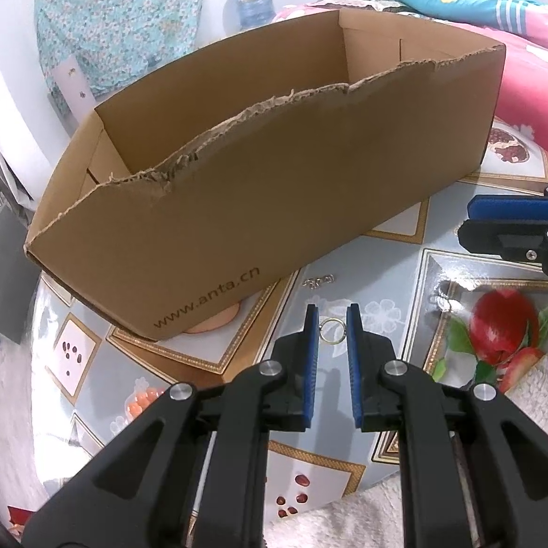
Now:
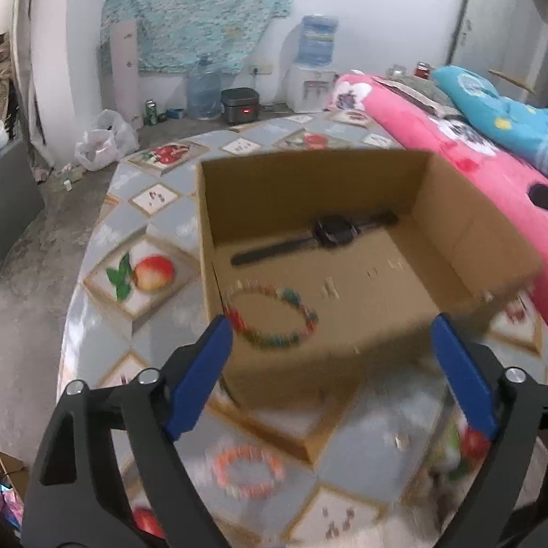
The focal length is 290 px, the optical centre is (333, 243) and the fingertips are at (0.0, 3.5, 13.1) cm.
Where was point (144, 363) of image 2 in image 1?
[78, 322]
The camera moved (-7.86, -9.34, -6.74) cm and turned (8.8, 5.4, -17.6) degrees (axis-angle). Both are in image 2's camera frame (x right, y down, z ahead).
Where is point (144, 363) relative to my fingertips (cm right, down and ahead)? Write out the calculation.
In image 1: (78, 322)
Lens distortion: too large to triangulate
Depth by eye ≈ 21.4 cm
Right of the camera ≈ -17.9 cm
Down from the camera ≈ 11.4 cm
From the fingertips = (right, down, depth) - fingertips = (-17.9, 11.4, 21.4) - (0.0, 3.5, 13.1) = (-17.9, 7.9, 8.3) cm
Between the fingers? no
